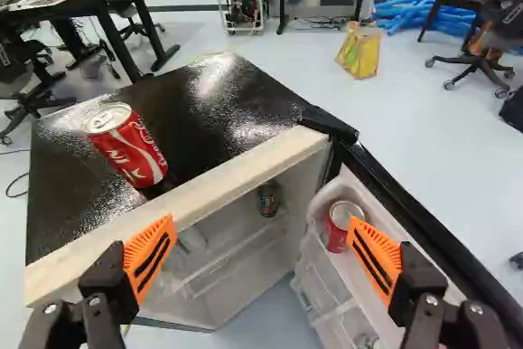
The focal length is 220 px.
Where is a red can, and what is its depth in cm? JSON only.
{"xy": [115, 129], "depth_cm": 23.3}
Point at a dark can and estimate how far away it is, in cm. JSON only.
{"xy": [269, 192], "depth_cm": 62.0}
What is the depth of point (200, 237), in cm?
61.0
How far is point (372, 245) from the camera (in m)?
0.141
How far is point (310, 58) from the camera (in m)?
2.212
